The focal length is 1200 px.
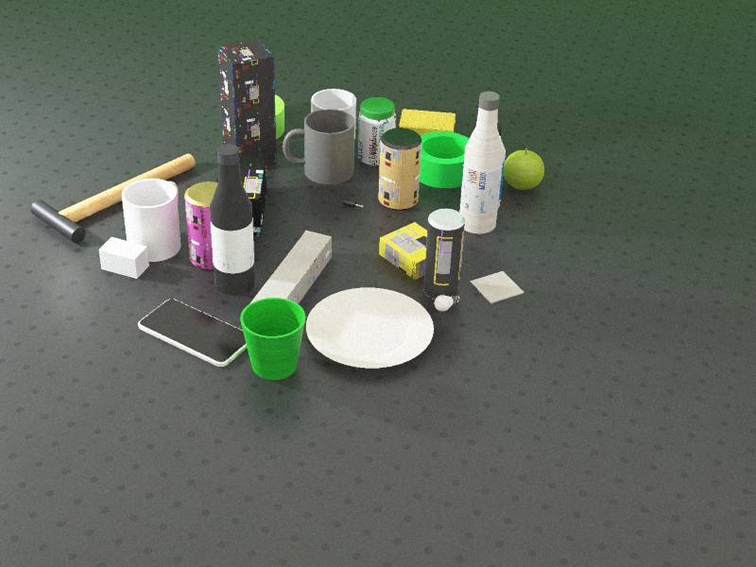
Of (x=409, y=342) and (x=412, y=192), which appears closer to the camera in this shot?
(x=409, y=342)

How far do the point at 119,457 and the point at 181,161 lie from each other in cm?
67.6

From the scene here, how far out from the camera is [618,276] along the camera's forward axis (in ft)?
6.023

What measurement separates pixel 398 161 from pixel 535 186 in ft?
0.849

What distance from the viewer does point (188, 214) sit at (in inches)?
69.62

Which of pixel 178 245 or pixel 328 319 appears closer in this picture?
pixel 328 319

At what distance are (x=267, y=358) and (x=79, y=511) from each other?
0.317 m

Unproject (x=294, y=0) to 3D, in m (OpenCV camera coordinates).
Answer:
(-0.183, -0.620, 2.619)

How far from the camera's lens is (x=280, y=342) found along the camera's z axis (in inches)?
61.78

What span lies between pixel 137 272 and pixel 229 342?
0.712ft

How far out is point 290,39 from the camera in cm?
246.4

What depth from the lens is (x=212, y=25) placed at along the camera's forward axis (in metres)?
2.507

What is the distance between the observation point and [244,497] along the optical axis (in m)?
1.449

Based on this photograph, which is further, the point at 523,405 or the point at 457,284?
the point at 457,284

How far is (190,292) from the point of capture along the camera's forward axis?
1.771 metres

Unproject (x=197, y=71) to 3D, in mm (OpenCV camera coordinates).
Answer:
(-352, -415, 2337)

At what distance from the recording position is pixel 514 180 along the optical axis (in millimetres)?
1995
